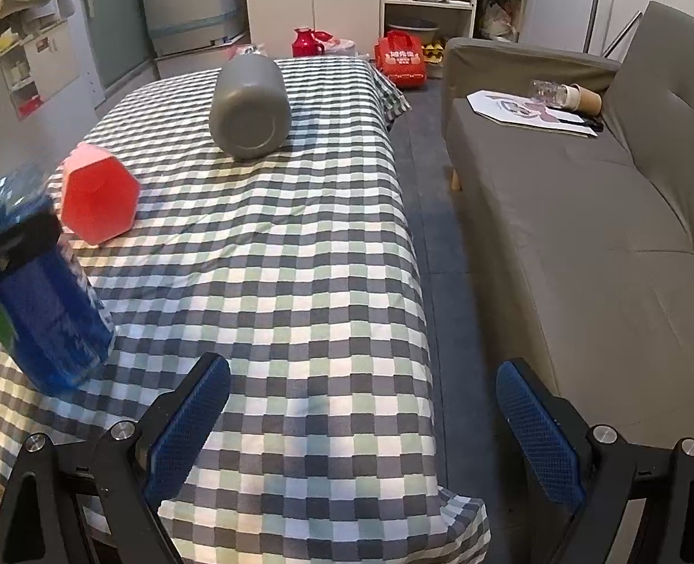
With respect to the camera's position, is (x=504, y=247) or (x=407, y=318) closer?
(x=407, y=318)

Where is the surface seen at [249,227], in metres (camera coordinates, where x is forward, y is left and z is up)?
(0.224, 0.064, 0.035)

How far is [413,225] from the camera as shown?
998mm

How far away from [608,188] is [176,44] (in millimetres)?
2047

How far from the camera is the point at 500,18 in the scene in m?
1.493

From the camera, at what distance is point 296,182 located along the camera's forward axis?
0.847 ft

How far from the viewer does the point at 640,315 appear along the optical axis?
1.293ft

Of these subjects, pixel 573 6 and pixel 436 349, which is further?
pixel 573 6

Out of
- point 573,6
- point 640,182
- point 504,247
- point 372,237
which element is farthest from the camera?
point 573,6

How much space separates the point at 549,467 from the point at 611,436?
0.018 metres

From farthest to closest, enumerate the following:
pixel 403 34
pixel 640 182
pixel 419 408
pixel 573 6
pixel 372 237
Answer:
pixel 403 34 → pixel 573 6 → pixel 640 182 → pixel 372 237 → pixel 419 408

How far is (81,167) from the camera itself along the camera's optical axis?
0.183 m

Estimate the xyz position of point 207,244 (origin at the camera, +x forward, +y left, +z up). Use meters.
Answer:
(0.223, 0.093, 0.024)

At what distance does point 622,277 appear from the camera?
0.438 meters

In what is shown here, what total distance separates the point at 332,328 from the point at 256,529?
0.106 metres

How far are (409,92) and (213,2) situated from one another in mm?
1144

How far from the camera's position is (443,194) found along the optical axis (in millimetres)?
1083

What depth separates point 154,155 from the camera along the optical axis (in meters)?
0.306

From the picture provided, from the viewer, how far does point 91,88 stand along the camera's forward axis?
3.638ft

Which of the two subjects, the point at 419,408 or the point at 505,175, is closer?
the point at 419,408

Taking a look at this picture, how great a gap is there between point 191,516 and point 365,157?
0.269 meters

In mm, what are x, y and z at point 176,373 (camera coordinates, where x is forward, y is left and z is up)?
(167, 90, -49)

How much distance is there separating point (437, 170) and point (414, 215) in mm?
255
